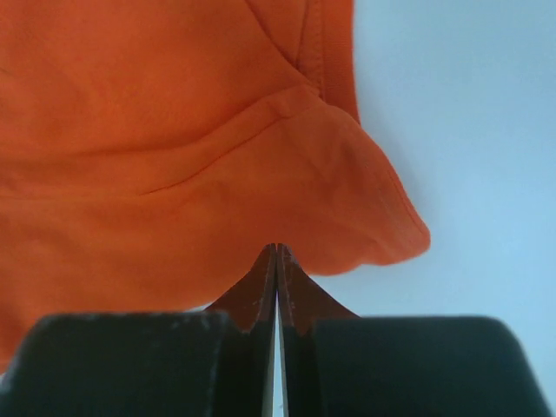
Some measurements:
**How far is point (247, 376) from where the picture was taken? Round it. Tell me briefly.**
From where the picture was taken, point (247, 376) is about 5 centimetres away.

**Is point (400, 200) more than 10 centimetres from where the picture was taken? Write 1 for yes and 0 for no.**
1

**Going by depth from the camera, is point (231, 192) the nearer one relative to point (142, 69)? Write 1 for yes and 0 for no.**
0

